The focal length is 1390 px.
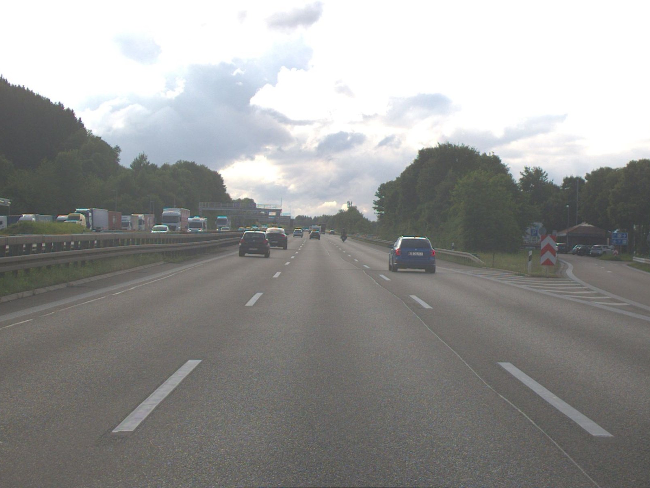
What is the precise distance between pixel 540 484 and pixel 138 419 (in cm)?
385

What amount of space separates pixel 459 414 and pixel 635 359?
20.1 feet

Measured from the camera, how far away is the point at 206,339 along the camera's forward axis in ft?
63.5

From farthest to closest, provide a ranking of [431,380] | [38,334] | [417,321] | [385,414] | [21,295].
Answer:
[21,295], [417,321], [38,334], [431,380], [385,414]

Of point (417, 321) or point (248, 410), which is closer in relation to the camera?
point (248, 410)

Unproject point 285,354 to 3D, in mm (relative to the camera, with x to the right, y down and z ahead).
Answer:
(-483, 1349, 17230)

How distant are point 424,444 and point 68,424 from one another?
2856 mm

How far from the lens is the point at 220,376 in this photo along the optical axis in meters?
14.6

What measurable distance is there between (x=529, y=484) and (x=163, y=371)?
23.0 feet

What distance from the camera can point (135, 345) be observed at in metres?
18.4

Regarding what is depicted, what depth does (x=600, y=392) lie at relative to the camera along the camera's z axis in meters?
13.4

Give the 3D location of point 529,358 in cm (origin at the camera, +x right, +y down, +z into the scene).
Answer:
(252, 139, 1711)

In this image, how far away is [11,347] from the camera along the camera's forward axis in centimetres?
1756

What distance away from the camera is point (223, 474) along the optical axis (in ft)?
28.6

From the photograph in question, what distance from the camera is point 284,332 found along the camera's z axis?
811 inches

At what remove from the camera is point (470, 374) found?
49.2ft

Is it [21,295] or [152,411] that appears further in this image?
[21,295]

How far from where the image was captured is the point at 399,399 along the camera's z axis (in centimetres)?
1270

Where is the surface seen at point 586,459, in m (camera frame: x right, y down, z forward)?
(1.79, 1.46, 9.49)

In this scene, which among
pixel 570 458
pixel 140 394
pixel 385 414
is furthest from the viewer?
pixel 140 394

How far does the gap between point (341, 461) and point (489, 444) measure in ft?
4.72

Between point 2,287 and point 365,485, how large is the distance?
2119 centimetres

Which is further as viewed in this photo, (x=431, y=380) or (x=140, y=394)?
(x=431, y=380)
